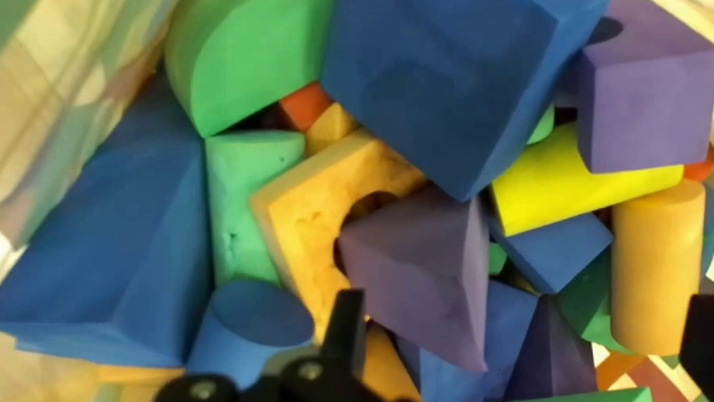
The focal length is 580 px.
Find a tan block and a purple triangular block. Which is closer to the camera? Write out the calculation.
Tan block: pixel (308, 210), depth ≈ 20.9 cm
Purple triangular block: pixel (419, 269), depth ≈ 18.6 cm
Compare the depths: 18.6 < 20.9
Answer: purple triangular block
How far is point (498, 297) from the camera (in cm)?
30.8
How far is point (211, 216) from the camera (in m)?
0.226
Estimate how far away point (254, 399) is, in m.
0.111
